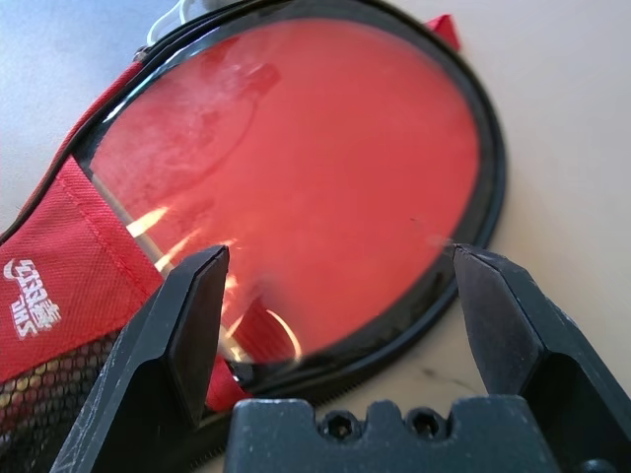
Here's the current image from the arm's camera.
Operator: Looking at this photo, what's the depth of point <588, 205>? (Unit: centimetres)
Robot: 14.7 cm.
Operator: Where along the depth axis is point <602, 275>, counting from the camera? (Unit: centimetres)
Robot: The depth is 13.7 cm.
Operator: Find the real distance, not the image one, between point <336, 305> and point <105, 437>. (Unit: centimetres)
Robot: It comes to 8.0 cm.
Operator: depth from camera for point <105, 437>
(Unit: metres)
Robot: The depth is 0.060 m.
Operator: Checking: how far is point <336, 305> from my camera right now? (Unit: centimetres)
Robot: The camera is 12.9 cm from point <336, 305>.
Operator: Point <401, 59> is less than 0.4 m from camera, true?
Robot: yes
